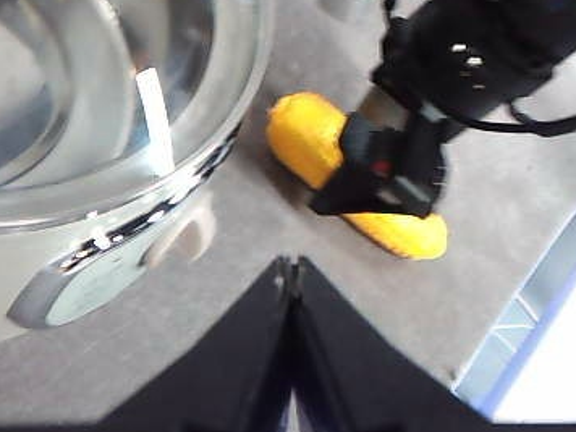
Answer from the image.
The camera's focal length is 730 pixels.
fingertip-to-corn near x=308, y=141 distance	29.0 centimeters
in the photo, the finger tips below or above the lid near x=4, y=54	below
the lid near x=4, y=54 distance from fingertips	26.9 centimeters
